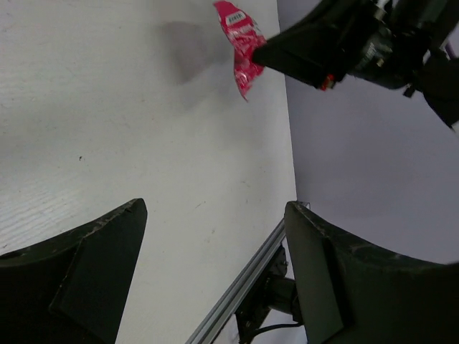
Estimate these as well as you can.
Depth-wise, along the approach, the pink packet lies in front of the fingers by 22.4 centimetres.
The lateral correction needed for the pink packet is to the right.
